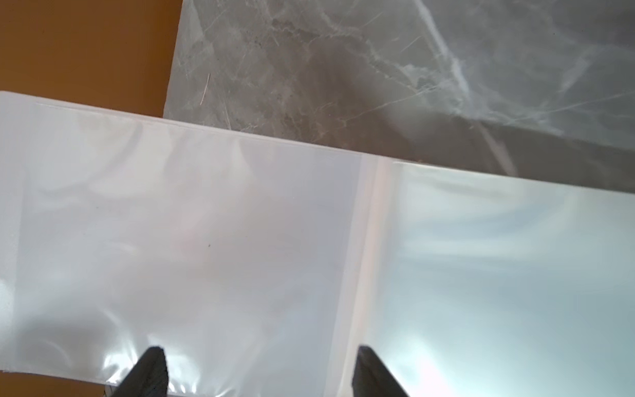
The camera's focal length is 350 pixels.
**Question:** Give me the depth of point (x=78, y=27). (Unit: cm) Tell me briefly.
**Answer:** Approximately 38.2 centimeters.

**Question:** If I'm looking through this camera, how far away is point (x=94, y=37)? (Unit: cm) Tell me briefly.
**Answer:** 39.8 centimeters or so.

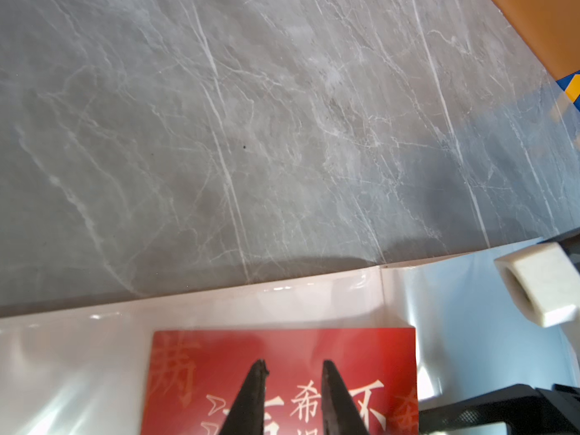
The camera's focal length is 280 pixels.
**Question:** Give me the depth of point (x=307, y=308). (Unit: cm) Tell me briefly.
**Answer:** Approximately 15.7 centimeters.

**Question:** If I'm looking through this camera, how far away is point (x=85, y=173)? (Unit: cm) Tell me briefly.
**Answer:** 12.2 centimeters or so.

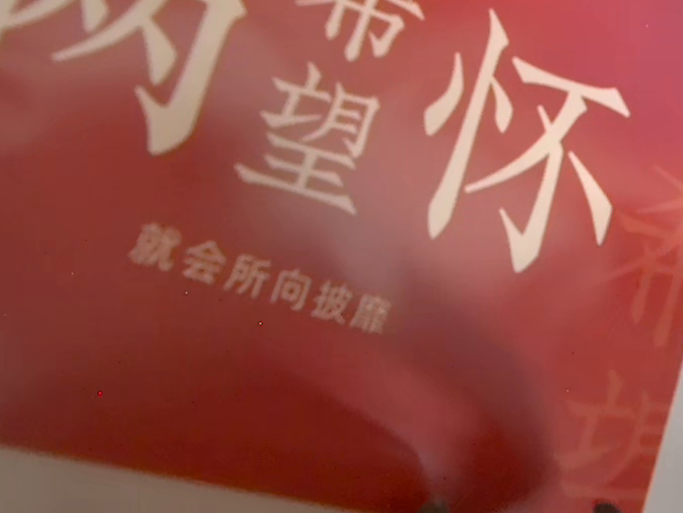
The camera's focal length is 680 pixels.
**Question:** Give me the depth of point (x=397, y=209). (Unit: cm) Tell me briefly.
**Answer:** Approximately 10.3 centimeters.

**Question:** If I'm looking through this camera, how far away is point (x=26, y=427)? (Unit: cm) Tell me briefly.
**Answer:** 9.7 centimeters or so.

